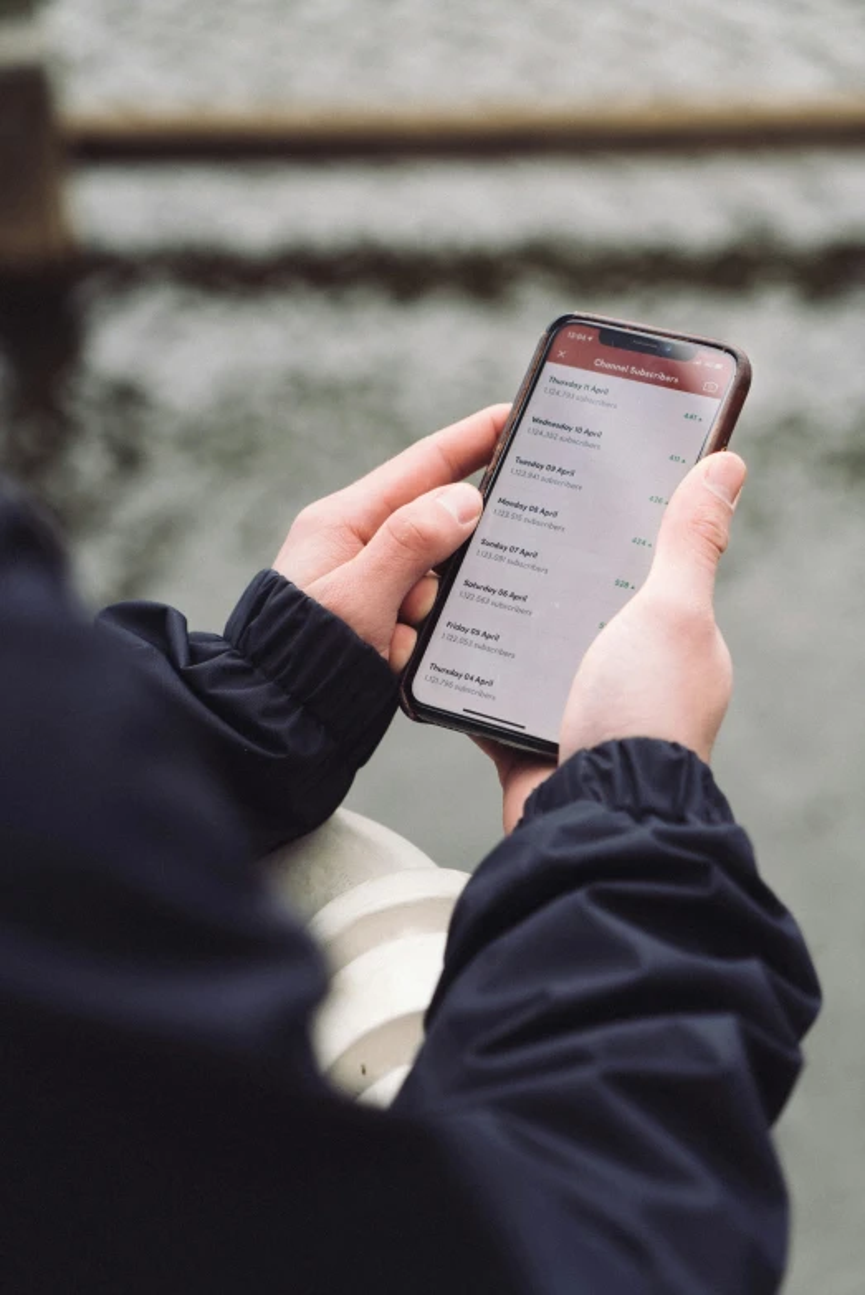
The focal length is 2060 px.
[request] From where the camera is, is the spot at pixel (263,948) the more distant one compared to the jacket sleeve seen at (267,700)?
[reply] no
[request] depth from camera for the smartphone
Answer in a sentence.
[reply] The smartphone lies at roughly 0.645 meters from the camera.
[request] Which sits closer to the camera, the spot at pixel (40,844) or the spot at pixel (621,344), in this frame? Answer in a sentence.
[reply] Of the spot at pixel (621,344) and the spot at pixel (40,844), the one nearer the lens is the spot at pixel (40,844).
